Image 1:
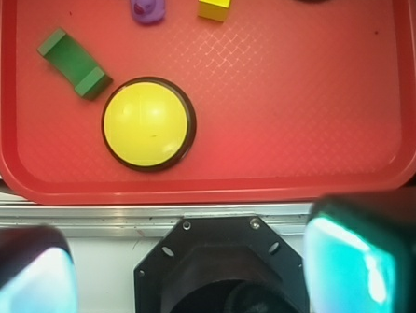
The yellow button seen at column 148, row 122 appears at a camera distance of 25.1 centimetres.
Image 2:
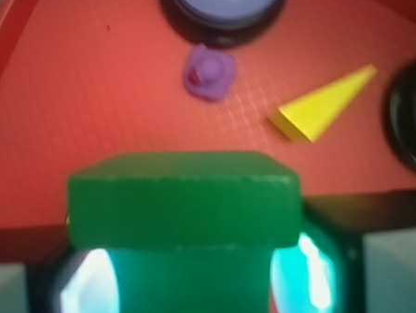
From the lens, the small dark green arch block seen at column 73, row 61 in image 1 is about 26.5 centimetres away.
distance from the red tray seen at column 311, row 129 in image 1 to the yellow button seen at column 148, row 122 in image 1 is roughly 15.2 centimetres
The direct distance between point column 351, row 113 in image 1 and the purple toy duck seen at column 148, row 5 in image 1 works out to 21.2 centimetres.
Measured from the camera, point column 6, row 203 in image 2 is 20.4 centimetres away.
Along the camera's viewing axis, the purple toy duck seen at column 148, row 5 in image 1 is 25.6 centimetres out.
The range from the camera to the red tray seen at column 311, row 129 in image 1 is 29.1 centimetres.
